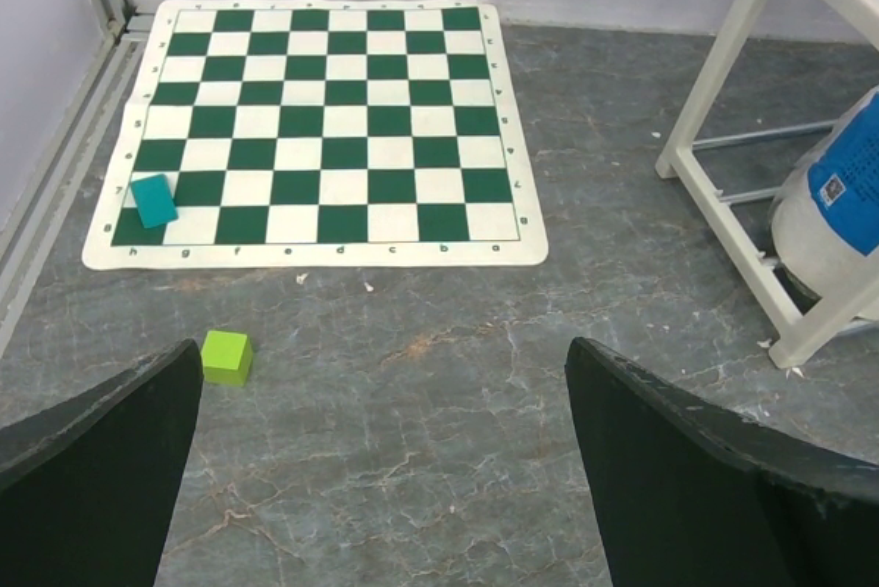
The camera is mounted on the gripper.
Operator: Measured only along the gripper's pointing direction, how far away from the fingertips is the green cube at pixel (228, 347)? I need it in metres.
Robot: About 0.13 metres
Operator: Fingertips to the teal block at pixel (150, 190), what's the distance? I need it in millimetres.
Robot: About 363 millimetres
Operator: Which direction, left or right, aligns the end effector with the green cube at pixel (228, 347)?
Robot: Left
